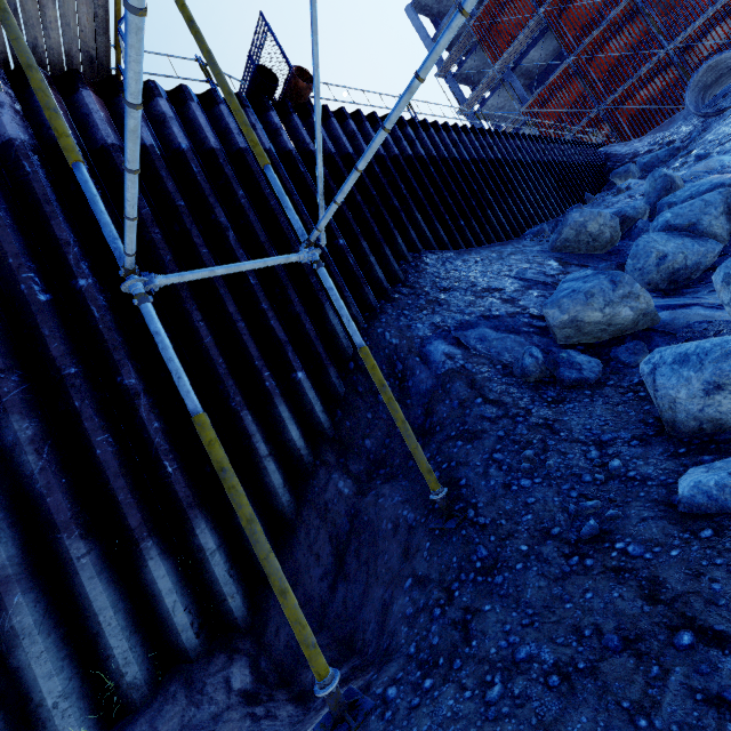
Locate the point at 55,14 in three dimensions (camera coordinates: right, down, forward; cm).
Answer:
(-386, -437, 455)

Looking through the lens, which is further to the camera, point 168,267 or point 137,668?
point 168,267

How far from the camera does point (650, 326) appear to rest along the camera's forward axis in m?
4.16

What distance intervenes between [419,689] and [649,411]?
2.80m

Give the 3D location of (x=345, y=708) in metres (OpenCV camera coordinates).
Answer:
(-0.12, 2.12, 2.26)

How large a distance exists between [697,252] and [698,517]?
17.4 feet

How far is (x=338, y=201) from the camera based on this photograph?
2.92 m

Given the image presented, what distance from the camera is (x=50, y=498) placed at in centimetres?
352

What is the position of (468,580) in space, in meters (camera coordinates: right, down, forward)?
(0.74, 1.55, 2.63)

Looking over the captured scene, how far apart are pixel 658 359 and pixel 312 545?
389 cm

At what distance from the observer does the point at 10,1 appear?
4.27m

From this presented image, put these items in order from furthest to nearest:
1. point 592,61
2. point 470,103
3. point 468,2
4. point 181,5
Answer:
point 470,103 > point 592,61 > point 181,5 > point 468,2

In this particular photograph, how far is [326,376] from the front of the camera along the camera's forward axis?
566 centimetres

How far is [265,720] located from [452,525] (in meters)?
2.15

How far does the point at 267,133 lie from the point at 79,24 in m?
2.86

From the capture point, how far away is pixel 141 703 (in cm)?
337

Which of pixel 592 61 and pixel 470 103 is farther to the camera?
pixel 470 103

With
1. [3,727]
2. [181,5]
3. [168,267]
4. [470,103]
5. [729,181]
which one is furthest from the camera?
[470,103]

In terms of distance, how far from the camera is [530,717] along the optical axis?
162 cm

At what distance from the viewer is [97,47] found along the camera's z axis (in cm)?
506

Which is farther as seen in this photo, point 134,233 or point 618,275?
point 618,275

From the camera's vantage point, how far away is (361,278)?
6.70m

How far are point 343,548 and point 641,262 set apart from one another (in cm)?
597
